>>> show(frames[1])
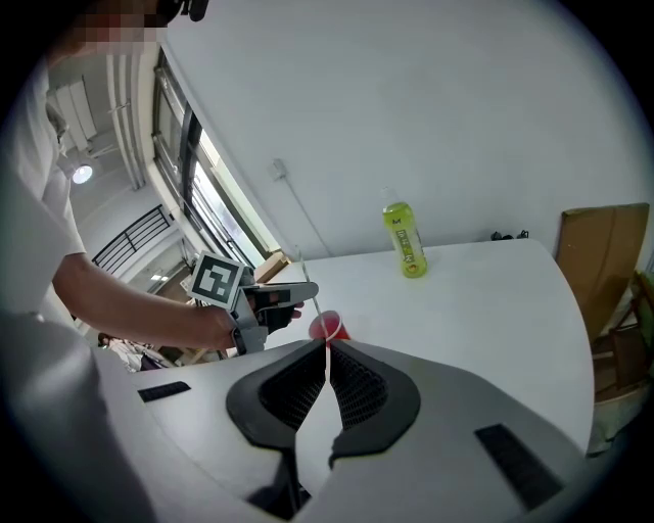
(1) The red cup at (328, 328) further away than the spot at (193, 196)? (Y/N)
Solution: N.
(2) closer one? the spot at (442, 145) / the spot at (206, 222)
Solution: The spot at (442, 145).
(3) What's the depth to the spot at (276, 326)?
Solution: 26.7 centimeters.
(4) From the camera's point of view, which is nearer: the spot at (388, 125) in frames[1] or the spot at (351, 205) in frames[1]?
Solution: The spot at (388, 125) in frames[1].
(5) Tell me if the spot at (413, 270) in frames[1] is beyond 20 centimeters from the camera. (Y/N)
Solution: Y.
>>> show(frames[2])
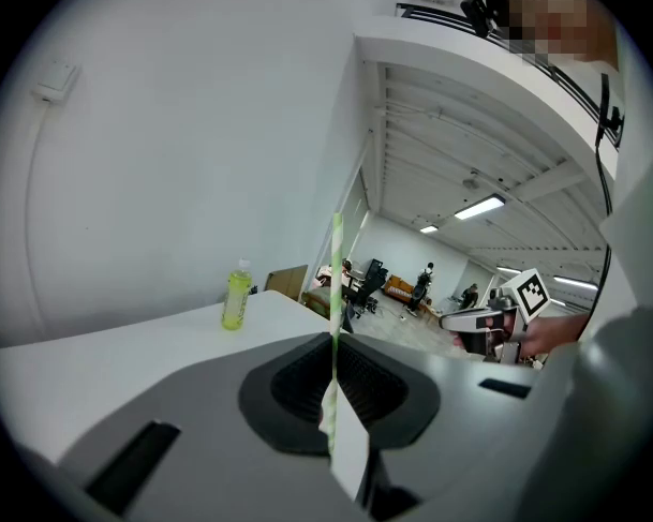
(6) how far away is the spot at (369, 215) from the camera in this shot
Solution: 495.5 centimeters.
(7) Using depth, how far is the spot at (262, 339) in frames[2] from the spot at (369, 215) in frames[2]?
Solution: 505.8 centimeters.
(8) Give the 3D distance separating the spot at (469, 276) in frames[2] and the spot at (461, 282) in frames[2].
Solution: 33.2 centimeters.
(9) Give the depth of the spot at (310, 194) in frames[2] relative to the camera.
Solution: 107.8 centimeters.
